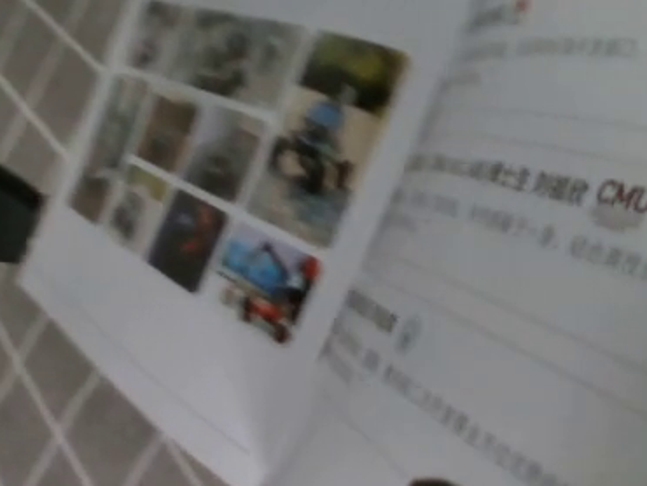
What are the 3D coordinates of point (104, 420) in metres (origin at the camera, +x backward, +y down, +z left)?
(-0.384, 0.065, 0.081)

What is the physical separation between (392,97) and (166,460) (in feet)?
0.48

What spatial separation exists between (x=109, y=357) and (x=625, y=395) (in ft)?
0.70

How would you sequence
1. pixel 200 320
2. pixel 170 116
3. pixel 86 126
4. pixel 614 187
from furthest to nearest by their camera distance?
pixel 86 126
pixel 170 116
pixel 200 320
pixel 614 187

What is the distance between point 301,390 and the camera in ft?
0.96

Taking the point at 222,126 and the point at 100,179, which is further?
the point at 100,179

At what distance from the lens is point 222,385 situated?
0.31 metres

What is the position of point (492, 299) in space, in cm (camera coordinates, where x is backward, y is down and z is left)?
(-23.1, 1.2, -3.6)

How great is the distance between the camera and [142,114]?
0.40 meters

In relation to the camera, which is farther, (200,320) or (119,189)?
(119,189)

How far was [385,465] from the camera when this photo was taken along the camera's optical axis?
0.794ft

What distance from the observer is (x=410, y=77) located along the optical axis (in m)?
0.30

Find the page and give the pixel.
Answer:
(602, 196)

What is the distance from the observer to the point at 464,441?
8.74 inches

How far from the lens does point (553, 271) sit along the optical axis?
21.9 centimetres

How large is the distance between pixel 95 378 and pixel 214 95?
0.12 meters

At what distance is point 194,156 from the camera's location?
36.1 centimetres

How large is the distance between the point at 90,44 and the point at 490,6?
9.43 inches
